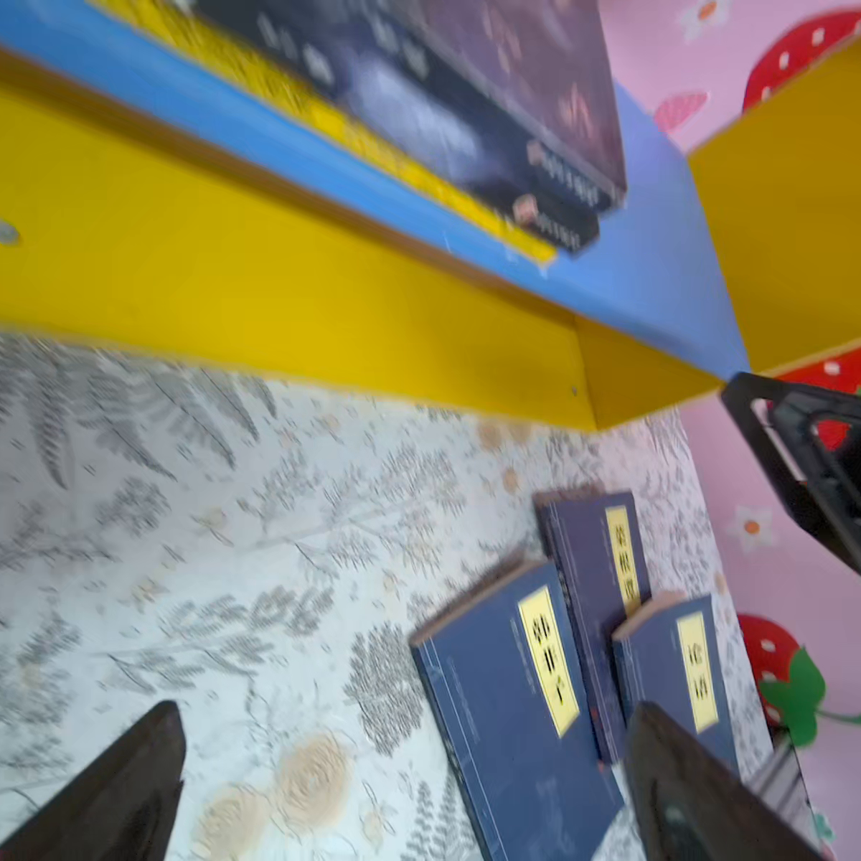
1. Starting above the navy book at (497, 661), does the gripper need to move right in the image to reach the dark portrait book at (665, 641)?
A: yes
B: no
A
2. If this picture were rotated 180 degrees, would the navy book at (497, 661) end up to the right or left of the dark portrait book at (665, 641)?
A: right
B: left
A
